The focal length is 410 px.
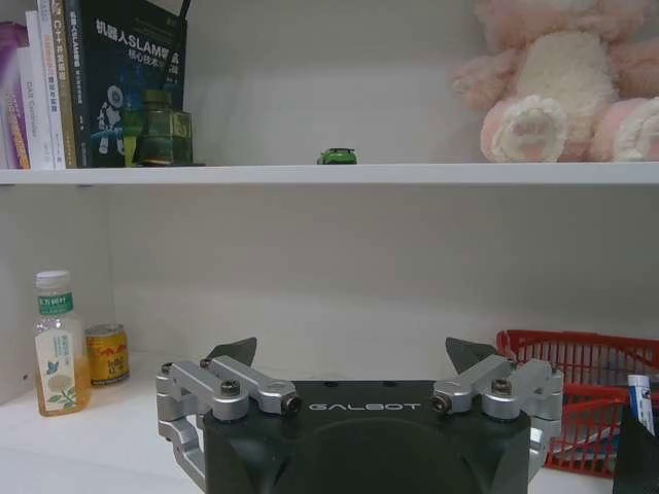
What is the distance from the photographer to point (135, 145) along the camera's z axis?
60.4 cm

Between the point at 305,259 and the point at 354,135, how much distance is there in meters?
0.22

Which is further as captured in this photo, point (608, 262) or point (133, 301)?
point (133, 301)

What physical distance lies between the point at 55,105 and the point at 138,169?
206 mm

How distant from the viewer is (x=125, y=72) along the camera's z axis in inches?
23.38

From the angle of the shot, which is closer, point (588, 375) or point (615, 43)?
point (615, 43)

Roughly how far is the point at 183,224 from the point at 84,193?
18.7 centimetres

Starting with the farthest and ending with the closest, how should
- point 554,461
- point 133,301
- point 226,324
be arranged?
point 133,301
point 226,324
point 554,461

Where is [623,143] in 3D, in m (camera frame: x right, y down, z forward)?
(0.270, -0.099, 0.371)

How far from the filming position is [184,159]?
1.977 ft

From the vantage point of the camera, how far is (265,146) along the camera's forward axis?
681 millimetres

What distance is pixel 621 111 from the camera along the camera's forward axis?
1.266 feet

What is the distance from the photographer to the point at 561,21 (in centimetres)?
43.9

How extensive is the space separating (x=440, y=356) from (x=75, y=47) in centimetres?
68.6

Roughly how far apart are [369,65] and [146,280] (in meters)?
0.56

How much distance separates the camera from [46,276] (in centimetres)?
56.2

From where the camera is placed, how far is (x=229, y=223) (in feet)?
2.35

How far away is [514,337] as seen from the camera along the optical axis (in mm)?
599

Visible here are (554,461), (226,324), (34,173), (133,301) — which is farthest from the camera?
(133,301)

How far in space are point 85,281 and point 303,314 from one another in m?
0.41

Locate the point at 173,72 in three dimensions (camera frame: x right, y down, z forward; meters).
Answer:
(-0.266, -0.301, 0.678)

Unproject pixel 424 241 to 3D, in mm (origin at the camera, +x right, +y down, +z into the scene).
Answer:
(146, -15, 631)

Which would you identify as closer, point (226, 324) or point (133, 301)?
point (226, 324)
